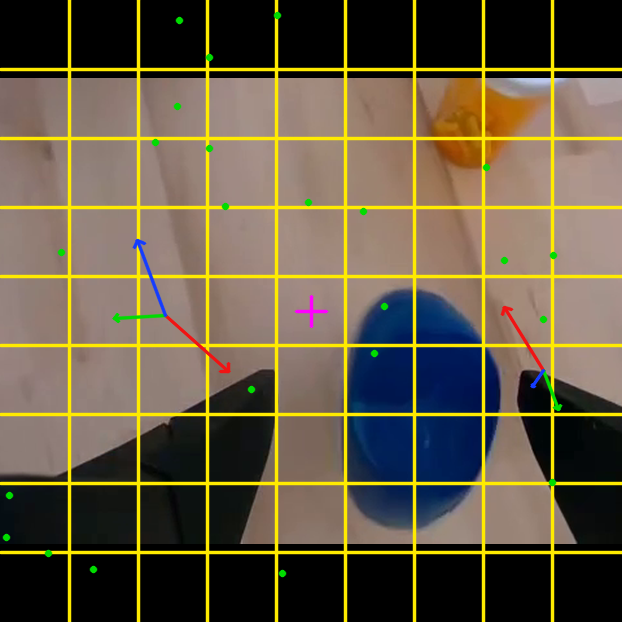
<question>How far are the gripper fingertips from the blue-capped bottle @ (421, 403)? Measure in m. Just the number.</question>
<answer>0.007</answer>
